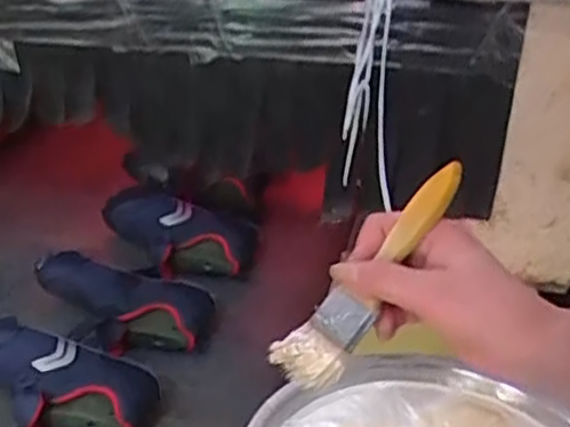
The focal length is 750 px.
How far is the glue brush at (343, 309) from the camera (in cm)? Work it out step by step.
Opposite edges: (463, 169), (276, 366)
Real size parallel to the image plane ≈ 16.1 cm
Size in the image = √((463 - 276)² + (366 - 169)²) = 272 px
Depth = focal length × real size / size in the image = 750 × 16.1 / 272 = 44.4 cm
